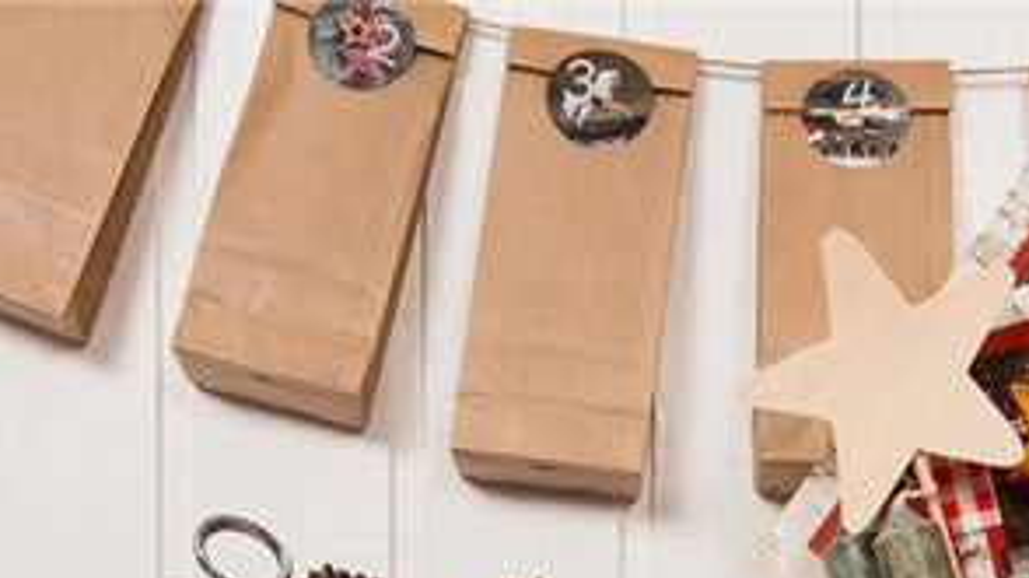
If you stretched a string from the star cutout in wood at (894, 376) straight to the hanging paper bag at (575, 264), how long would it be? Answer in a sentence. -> In the real scene, the star cutout in wood at (894, 376) and the hanging paper bag at (575, 264) are separated by 15.3cm, point to point.
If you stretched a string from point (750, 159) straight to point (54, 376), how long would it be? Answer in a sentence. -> In the real scene, point (750, 159) and point (54, 376) are separated by 27.0cm, point to point.
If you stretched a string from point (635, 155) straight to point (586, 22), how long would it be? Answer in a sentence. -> In the real scene, point (635, 155) and point (586, 22) are separated by 6.4cm, point to point.
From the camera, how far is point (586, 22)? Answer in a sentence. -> From the lens, point (586, 22) is about 99.3cm away.
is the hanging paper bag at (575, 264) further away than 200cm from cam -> No
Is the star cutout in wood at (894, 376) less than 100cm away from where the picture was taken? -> Yes
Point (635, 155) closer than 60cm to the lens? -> No
